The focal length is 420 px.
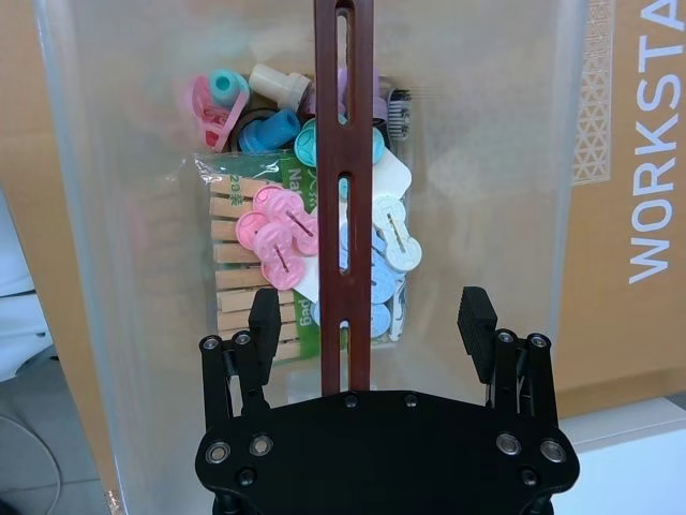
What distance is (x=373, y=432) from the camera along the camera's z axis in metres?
0.113

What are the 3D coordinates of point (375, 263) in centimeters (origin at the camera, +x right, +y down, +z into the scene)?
(2.3, 0.4, 28.3)

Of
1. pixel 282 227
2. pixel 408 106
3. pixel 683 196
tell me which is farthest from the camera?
pixel 683 196

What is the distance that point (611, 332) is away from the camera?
38.3cm

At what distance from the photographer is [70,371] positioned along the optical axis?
326 millimetres

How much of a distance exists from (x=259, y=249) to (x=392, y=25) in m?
0.184

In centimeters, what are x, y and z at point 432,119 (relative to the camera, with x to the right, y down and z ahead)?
(6.8, -10.3, 31.3)

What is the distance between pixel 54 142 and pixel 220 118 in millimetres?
117

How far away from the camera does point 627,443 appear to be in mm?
376

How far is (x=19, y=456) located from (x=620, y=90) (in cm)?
115.9

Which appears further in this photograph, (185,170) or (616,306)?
(616,306)

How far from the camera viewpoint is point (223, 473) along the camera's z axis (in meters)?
0.103

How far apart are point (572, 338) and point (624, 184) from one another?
0.141m

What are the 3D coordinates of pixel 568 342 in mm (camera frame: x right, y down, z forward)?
(208, 77, 381)

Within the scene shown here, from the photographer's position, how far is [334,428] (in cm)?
11.4

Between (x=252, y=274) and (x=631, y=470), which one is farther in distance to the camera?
(x=631, y=470)

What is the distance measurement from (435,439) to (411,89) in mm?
261

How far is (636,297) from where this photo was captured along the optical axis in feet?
1.235

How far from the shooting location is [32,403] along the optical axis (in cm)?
83.6

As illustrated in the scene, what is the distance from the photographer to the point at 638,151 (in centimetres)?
34.1

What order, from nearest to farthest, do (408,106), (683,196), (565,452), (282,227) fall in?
(565,452)
(282,227)
(408,106)
(683,196)
